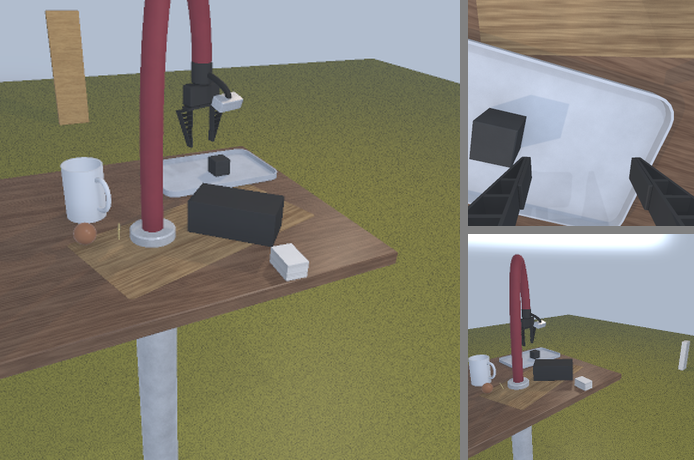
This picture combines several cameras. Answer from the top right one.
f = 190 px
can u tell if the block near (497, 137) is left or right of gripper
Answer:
left
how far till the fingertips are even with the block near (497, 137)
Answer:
6.0 cm
